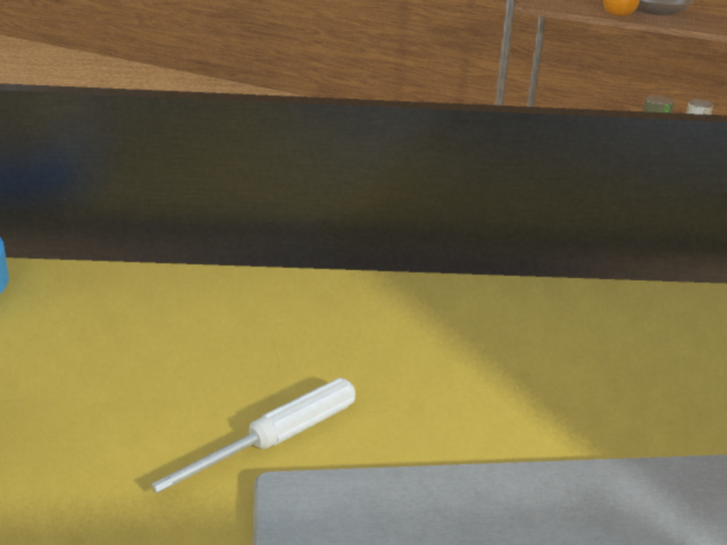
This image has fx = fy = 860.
Quick one: depth of the screwdriver near (275, 426) in mm?
507 mm

Estimate the distance between the camera and the spot at (332, 521). Measure in mm.
446 mm

Does the spot at (715, 450) appear closer to the camera than the spot at (636, 133) in this picture? Return a boolean.
True

The spot at (261, 421) — depth in mm?
507 mm

the depth at the spot at (183, 474) in mm?
475 mm

